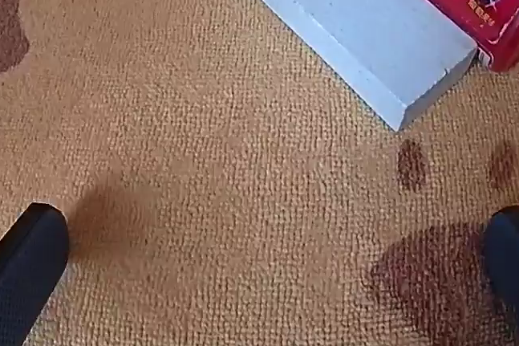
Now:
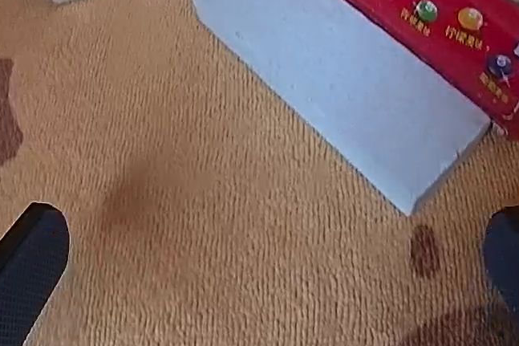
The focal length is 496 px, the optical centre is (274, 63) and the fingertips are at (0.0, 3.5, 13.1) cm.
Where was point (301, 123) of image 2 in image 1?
[299, 42]
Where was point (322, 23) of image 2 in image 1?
out of view
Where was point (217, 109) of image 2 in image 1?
[220, 26]
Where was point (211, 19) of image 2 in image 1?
out of view
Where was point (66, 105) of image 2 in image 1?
[75, 18]
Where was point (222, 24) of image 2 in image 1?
out of view
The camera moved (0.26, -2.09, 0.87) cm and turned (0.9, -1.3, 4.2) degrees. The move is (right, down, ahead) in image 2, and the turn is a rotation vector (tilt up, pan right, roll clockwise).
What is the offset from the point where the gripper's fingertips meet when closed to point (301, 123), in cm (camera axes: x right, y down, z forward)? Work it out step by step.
Match in image 1: (299, 42)
Lens distortion: small
Without the rotation = (299, 42) rotated by (-0.9, 1.3, -4.2) degrees = (309, 48)
Parallax in y = 48 - 123 = -75 px
Pixels from centre = 48 - 63 = -15 px
Depth = (focal length · move down - pixels from centre · move ahead) / parallax = (496 · (-2.09) - (-15) · 0.87) / (-75) = (-1036.64 - (-13.05)) / (-75) = -1023.59 / (-75) = 13.6 cm
Right of the camera = (x - centre x) · depth / focal length = (301 - 274) · 13.6 / 496 = 0.7 cm
Down from the camera = (y - centre y) · depth / focal length = (123 - 63) · 13.6 / 496 = 1.6 cm
Offset = (right, down, depth) - fingertips = (0.7, 1.6, 13.6) - (0.0, 3.5, 13.1) = (0.7, -1.9, 0.5) cm
Between the fingers? maybe
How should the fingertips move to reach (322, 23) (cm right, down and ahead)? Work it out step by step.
Match in image 1: out of view, so can't triangulate
Estimated depth ≈ 13.6 cm
Right of the camera = (x - centre x) · depth / focal length = (322 - 274) · 13.6 / 496 = 1.3 cm
Down from the camera = (y - centre y) · depth / focal length = (23 - 63) · 13.6 / 496 = -1.1 cm
Offset = (right, down, depth) - fingertips = (1.3, -1.1, 13.6) - (0.0, 3.5, 13.1) = (1.3, -4.6, 0.5) cm
Between the fingers? no
